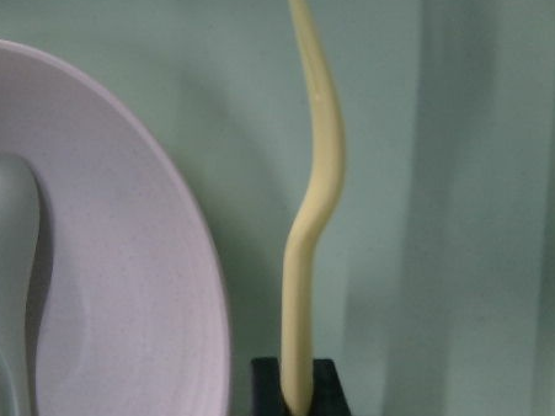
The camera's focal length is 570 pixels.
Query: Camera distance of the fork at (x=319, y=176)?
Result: around 173 millimeters
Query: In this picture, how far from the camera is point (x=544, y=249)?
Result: around 167 millimeters
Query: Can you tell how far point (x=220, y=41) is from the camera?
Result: around 188 millimeters
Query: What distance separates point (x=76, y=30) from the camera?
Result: around 202 millimeters
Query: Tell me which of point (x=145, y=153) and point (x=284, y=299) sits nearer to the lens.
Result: point (x=284, y=299)
